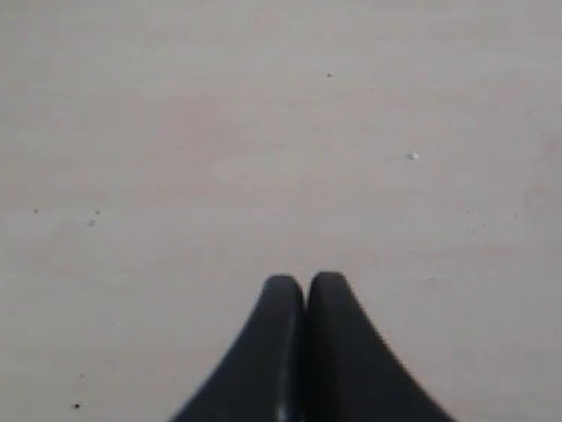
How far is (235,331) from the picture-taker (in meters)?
0.33

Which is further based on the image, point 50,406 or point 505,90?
point 505,90

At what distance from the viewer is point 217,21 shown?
1.819ft

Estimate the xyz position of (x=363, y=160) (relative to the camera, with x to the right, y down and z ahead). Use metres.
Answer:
(0.047, -0.029, 0.412)

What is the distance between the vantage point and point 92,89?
486 mm

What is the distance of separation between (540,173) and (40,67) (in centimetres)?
34.2

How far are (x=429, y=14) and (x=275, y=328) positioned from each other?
49.1 cm

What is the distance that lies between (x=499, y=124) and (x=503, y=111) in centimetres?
1.5

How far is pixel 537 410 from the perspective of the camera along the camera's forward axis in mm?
288

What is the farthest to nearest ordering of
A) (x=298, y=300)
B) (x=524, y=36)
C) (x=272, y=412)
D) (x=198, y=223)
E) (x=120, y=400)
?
(x=524, y=36) > (x=198, y=223) > (x=120, y=400) > (x=298, y=300) > (x=272, y=412)

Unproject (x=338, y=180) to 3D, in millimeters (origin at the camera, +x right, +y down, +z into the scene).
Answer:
(32, -17, 400)

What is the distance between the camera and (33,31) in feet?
1.82

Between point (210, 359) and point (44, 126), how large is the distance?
21.5 centimetres

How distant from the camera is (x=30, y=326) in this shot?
0.34 meters

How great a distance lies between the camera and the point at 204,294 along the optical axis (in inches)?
13.51

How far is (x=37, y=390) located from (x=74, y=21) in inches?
13.52

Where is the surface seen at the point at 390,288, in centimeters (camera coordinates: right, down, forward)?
(5.0, 3.5, 33.8)

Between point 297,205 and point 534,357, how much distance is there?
0.14 metres

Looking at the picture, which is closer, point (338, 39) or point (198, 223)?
point (198, 223)

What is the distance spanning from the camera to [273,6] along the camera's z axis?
1.871 ft

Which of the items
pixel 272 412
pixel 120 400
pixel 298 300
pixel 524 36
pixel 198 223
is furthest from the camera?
pixel 524 36

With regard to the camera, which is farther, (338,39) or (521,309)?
(338,39)

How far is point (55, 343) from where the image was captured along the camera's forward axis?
0.33m
